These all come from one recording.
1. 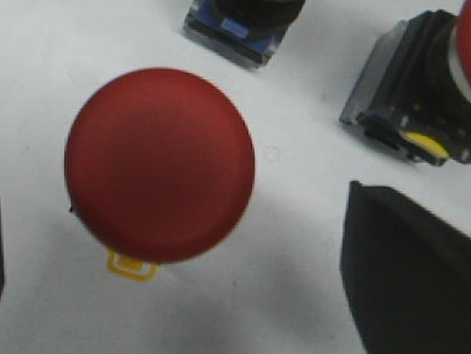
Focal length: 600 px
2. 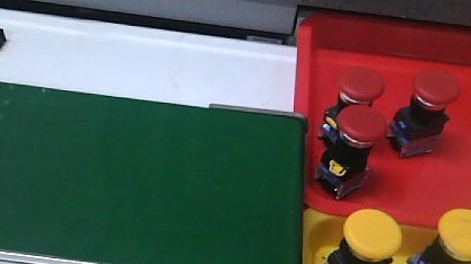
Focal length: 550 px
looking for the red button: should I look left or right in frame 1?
Left
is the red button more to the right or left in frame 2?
Right
